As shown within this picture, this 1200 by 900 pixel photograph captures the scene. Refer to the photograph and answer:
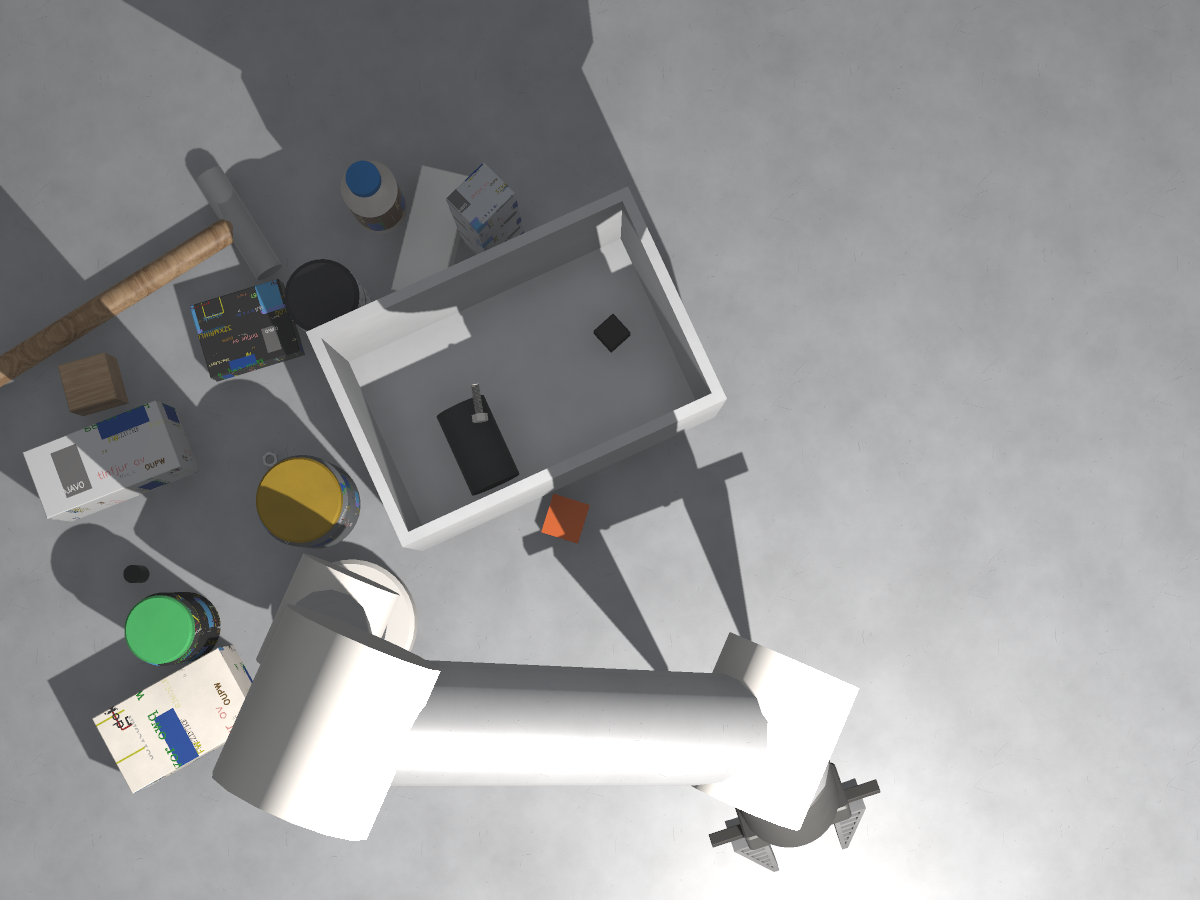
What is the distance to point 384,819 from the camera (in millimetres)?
1661

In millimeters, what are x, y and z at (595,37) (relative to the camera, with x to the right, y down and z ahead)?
(-4, -393, 1715)

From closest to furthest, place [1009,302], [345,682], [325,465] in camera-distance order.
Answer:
[345,682] → [325,465] → [1009,302]

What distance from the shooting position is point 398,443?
5.524 feet

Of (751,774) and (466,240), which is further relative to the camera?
(466,240)

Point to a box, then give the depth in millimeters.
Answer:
[110, 461], 1609 millimeters

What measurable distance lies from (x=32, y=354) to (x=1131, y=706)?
3.508 ft

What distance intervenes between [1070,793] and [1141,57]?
2.287ft

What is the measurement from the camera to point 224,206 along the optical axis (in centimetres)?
167.7

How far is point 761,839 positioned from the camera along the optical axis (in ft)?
4.131

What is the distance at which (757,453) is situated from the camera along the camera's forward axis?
168.5 centimetres

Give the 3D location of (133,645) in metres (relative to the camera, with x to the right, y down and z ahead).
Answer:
(-0.405, 0.170, 1.562)

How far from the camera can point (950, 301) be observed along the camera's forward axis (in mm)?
1696

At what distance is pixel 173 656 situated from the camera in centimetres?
156.1

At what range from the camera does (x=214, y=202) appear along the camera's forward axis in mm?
1680

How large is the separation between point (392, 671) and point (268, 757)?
7.6cm

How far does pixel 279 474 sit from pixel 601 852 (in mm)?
456
